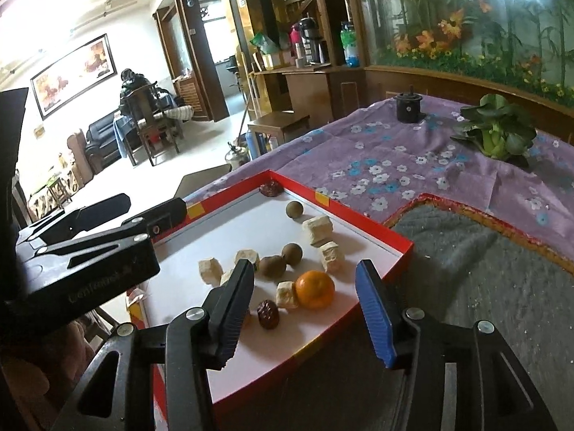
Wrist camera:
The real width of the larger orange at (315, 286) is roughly 3 cm.
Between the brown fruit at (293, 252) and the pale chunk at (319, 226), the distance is 4 cm.
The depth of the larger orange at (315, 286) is 20 cm.
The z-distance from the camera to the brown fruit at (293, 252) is 24 cm.
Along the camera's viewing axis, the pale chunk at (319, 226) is 26 cm out.
